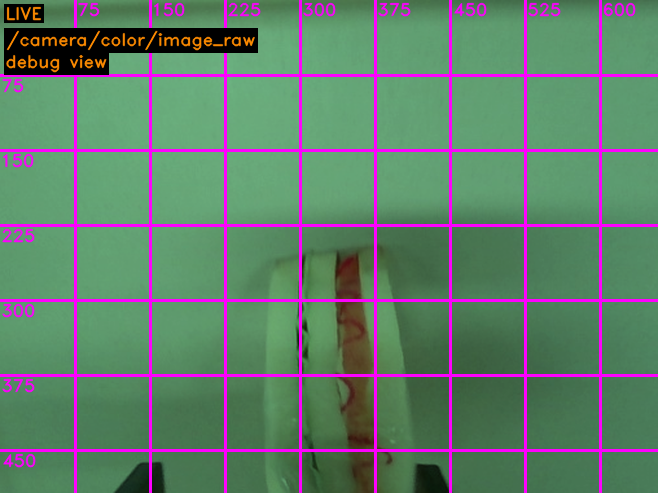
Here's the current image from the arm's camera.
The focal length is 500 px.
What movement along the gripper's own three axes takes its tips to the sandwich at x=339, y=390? 0.6 in right / 0.9 in up / 0.8 in forward.
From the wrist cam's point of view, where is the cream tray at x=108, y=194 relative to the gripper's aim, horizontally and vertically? 3.1 in left / 3.7 in up.
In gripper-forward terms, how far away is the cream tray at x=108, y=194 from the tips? Roughly 2.3 in.
